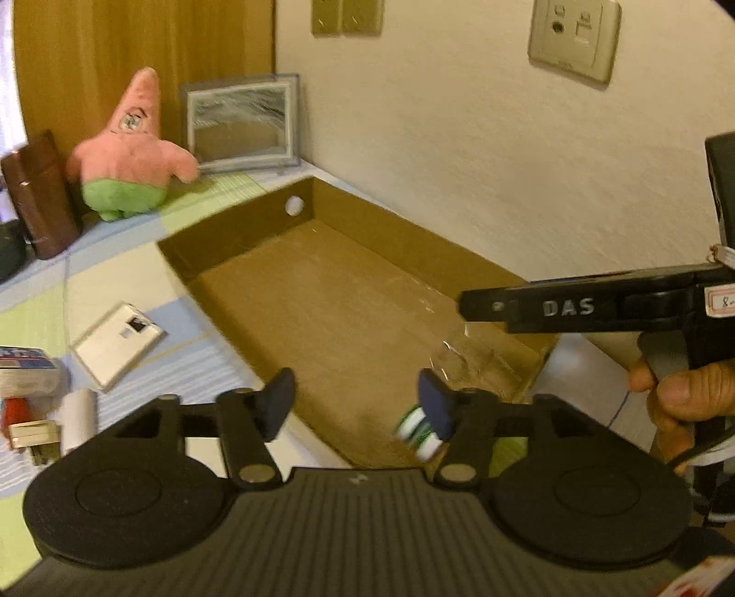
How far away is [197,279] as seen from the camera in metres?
0.348

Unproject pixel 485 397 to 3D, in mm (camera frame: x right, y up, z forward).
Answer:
(39, -32, 96)

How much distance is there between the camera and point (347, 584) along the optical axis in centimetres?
3.5

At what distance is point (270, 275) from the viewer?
360mm

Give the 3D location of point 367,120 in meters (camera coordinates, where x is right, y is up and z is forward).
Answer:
(0.014, 0.246, 0.448)

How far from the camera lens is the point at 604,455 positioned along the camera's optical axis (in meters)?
0.055

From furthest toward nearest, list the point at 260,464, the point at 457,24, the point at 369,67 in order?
1. the point at 369,67
2. the point at 457,24
3. the point at 260,464

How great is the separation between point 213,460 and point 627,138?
41.7 cm

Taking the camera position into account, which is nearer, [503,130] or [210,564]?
[210,564]

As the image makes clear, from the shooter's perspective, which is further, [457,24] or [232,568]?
[457,24]

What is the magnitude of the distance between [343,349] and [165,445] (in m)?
0.232

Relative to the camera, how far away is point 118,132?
0.386m

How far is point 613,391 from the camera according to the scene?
255 millimetres

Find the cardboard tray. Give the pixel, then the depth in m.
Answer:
(349, 276), 0.364 m

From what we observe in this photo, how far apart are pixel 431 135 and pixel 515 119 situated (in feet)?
0.383

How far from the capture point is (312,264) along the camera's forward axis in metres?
0.376

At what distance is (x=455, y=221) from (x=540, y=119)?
0.565 ft

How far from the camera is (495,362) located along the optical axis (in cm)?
28.5
